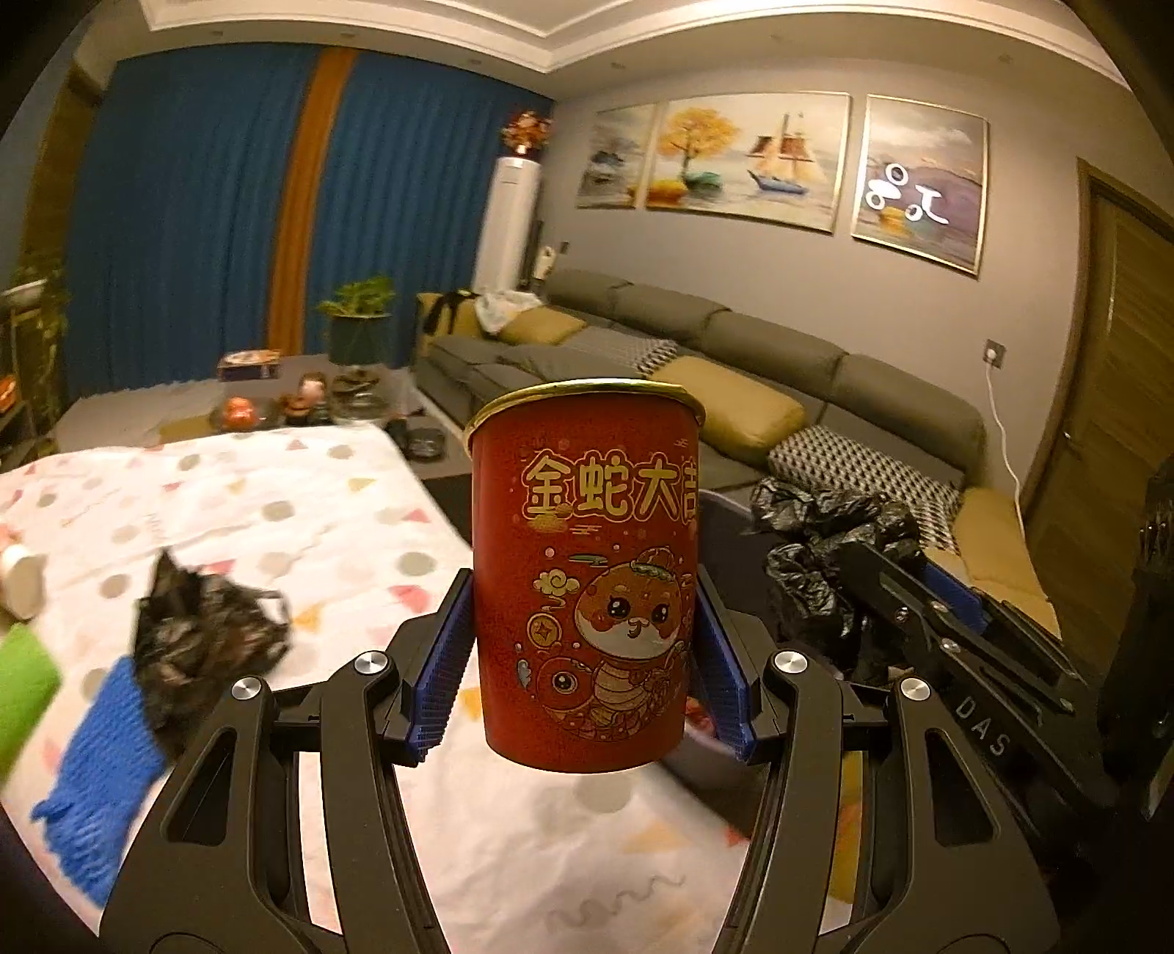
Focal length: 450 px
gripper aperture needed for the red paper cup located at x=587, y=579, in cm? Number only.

4.8

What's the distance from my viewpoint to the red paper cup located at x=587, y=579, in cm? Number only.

8.2

